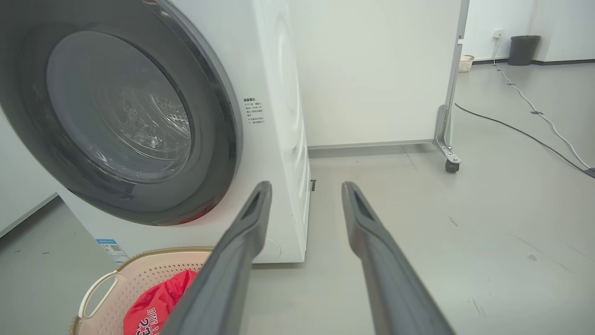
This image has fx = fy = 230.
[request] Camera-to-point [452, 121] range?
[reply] Approx. 85.7 cm
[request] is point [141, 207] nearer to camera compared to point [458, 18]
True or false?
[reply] True
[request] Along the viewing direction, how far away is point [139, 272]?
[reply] Approx. 54.3 cm
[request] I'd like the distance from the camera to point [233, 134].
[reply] Approx. 37.9 cm
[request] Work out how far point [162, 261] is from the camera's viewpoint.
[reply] Approx. 55.2 cm
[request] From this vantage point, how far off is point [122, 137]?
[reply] Approx. 50.0 cm
